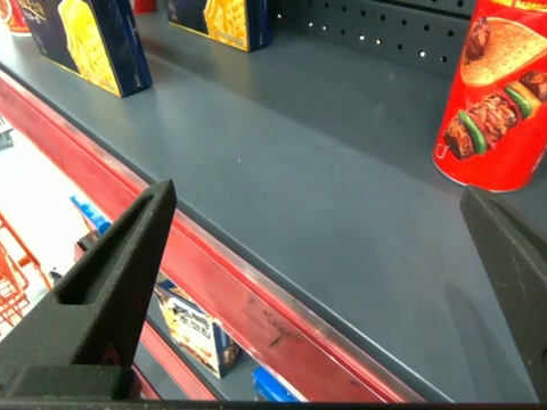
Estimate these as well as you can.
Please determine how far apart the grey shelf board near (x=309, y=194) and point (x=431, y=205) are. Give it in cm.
8
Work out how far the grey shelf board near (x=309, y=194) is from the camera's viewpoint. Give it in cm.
26
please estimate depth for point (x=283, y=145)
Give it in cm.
31
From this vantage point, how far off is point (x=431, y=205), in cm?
24
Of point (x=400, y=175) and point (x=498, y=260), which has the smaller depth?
point (x=498, y=260)
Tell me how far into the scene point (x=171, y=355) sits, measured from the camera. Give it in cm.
62
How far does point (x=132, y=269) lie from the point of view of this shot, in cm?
9
